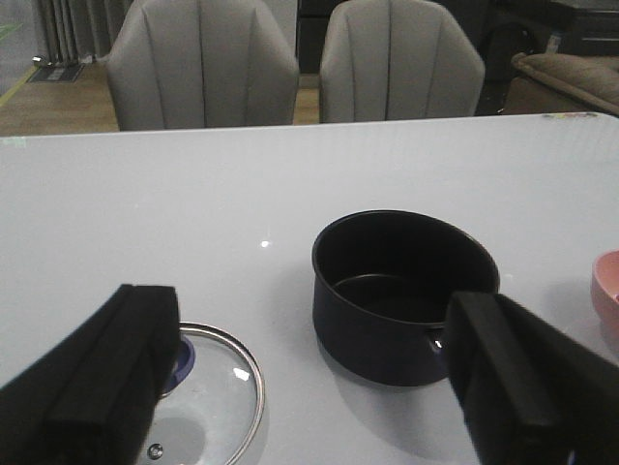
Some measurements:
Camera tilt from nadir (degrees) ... 55
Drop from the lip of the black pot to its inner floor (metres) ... 0.086
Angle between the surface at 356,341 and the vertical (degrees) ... 6
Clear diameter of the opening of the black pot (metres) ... 0.152
